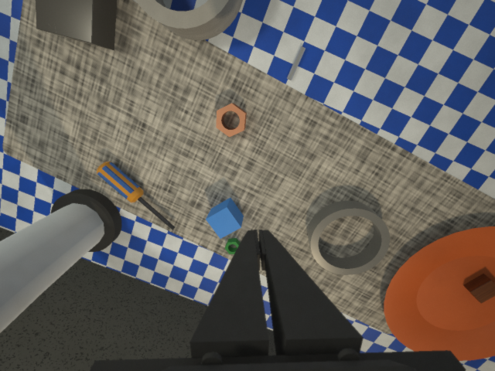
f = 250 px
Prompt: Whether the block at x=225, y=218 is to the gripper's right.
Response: No.

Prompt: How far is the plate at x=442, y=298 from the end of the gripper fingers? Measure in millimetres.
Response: 364 mm from the fingertips.

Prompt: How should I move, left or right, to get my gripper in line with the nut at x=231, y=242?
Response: Left, as far as I can tell.

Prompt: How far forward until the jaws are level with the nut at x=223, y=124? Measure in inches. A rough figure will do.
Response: Roughly 7 in.

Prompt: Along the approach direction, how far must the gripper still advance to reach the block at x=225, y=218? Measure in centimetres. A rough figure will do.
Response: It's 15 cm.

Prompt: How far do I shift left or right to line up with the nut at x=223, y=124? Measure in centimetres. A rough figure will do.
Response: Something like 3 cm left.

